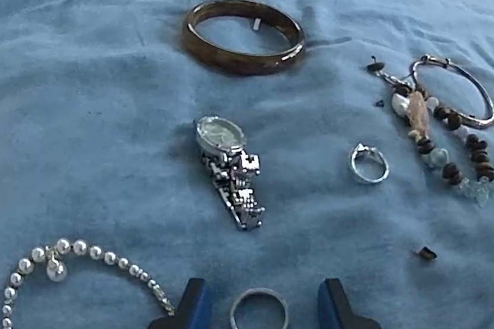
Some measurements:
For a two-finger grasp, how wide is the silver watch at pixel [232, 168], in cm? 2.2 cm
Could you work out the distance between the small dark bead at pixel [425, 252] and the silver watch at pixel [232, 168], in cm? 8.8 cm
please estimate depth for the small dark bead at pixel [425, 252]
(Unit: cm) 13.9 cm
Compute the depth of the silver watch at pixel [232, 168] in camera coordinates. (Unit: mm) 150 mm
